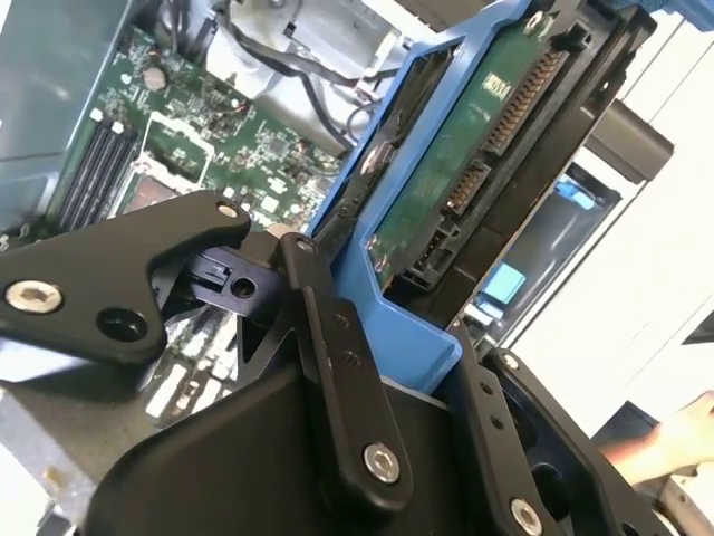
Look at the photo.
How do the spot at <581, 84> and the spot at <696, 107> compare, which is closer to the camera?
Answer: The spot at <581, 84>
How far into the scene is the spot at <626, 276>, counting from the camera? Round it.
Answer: ~54 cm
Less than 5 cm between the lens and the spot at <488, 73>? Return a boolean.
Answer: False
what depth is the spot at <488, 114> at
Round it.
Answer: ~11 cm
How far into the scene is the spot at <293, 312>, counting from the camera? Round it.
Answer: ~10 cm
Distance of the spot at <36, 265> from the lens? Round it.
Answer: ~7 cm
